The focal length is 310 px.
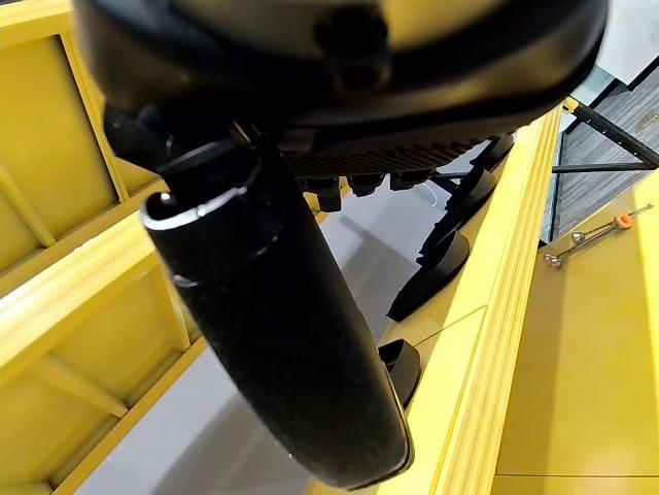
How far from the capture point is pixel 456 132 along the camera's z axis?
0.189 ft

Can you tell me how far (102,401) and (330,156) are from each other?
54.6cm

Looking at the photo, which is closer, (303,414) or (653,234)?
(303,414)

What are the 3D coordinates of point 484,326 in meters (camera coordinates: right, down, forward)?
(0.181, 0.081, 0.362)

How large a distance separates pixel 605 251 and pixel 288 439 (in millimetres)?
1016

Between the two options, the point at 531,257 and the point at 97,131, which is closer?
the point at 531,257

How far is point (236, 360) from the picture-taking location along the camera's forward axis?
5.8 cm

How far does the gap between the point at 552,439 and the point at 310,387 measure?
750 mm

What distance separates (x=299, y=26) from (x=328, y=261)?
0.123 feet

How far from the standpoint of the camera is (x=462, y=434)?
285mm

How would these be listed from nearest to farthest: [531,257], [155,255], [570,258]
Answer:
[155,255], [531,257], [570,258]

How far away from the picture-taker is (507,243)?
461 millimetres

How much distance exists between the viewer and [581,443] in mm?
532

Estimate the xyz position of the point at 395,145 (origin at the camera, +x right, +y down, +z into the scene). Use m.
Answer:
(0.013, -0.022, 0.061)

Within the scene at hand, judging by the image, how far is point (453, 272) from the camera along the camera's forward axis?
55.3 cm

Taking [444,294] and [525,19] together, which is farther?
[444,294]

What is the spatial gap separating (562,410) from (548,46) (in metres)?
0.78

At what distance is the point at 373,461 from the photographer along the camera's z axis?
2.84 inches

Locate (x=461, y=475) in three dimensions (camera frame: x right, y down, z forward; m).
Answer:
(0.113, 0.187, 0.265)

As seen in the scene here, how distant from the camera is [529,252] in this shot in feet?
1.48

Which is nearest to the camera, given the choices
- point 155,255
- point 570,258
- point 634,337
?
point 155,255

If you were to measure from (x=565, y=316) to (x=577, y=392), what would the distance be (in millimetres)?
224

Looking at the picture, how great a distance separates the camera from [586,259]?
833mm
